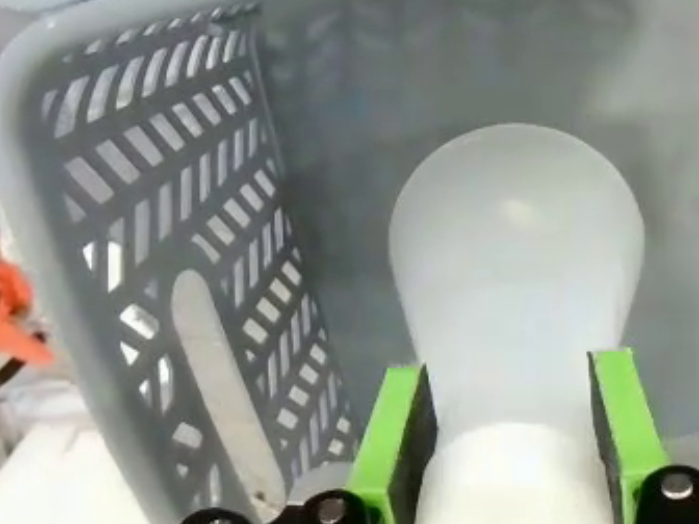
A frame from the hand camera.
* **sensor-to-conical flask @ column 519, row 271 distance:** 17.8 centimeters
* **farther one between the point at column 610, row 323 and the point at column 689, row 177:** the point at column 689, row 177
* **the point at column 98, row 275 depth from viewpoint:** 15.7 centimeters
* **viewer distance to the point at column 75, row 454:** 147.4 centimeters
